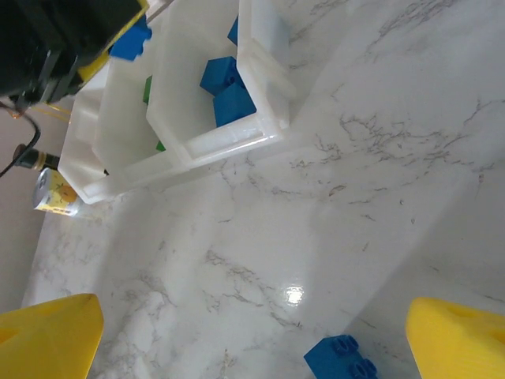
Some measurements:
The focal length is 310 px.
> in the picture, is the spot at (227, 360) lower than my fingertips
yes
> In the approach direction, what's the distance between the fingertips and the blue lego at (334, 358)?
approx. 2.1 inches
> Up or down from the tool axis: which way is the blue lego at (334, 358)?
down
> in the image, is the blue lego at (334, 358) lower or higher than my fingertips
lower
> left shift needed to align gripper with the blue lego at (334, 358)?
no
